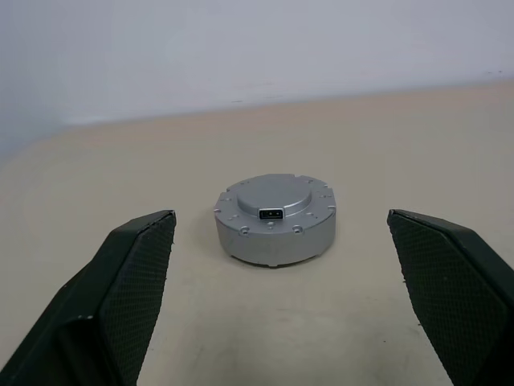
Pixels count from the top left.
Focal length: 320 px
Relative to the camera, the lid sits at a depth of 220 mm.
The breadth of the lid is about 82 mm.
